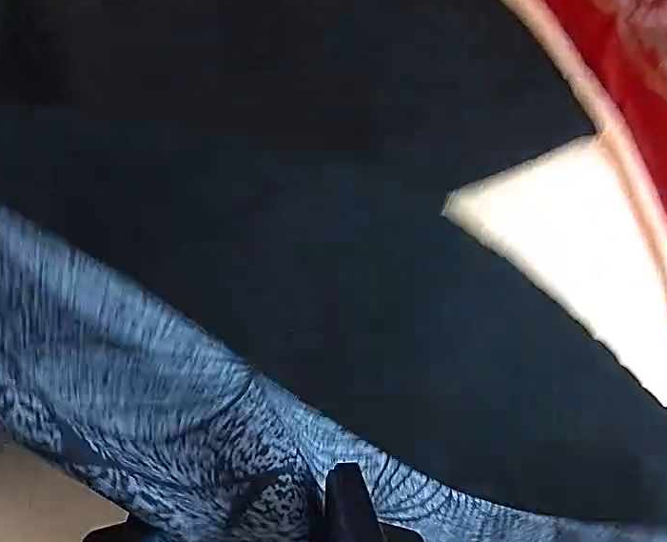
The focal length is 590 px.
**Question:** Camera-wise, point (417, 188) or point (202, 91), which is closer?
**Answer:** point (202, 91)

**Question:** whats closer to the camera point (1, 360) or point (29, 25)
**Answer:** point (1, 360)

**Question:** Let me know the depth of point (617, 128). In mm, please. Number only.
**Answer:** 340

